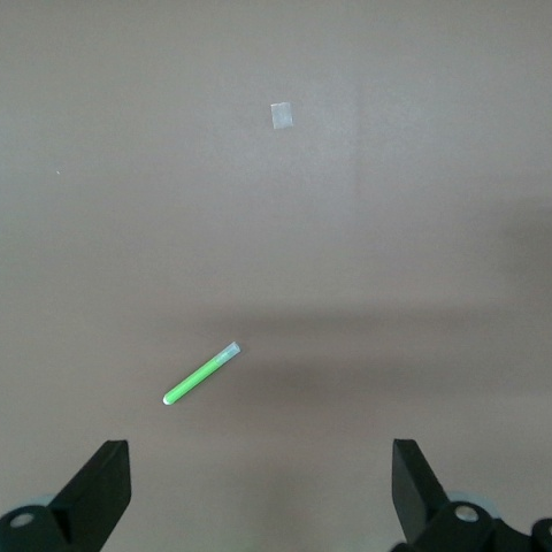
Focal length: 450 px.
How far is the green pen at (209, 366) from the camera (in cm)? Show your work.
Physical span ≈ 13.7 cm
Edges: (163, 403), (238, 345)
Span in pixels = √((238 - 163)² + (403 - 345)²) = 95 px
Distance from the camera = focal length · physical span / span in pixels = 450 · 13.7 / 95 = 64.9 cm
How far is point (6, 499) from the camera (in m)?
0.679
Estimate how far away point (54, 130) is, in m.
0.575
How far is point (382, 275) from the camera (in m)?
0.577
